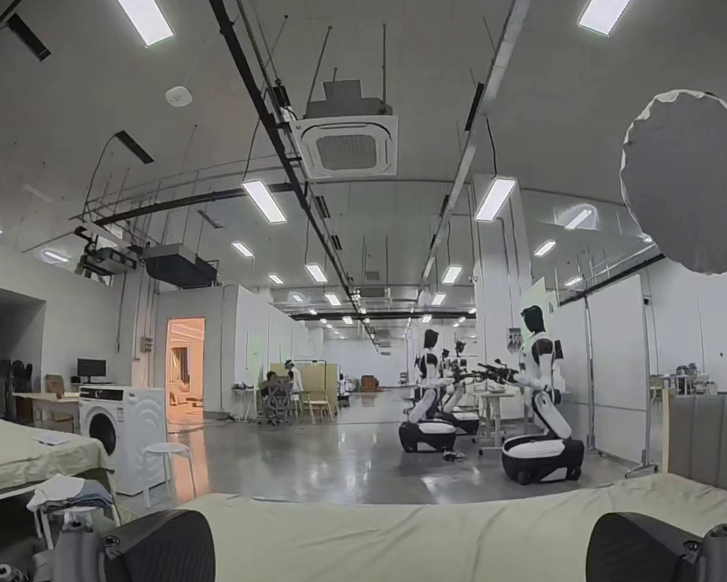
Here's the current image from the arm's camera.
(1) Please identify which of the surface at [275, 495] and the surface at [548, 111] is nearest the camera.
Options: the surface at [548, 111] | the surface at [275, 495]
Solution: the surface at [275, 495]
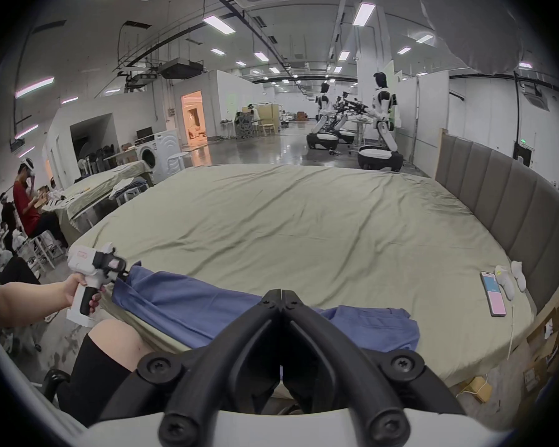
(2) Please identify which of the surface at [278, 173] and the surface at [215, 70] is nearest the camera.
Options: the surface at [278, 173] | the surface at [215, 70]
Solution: the surface at [278, 173]
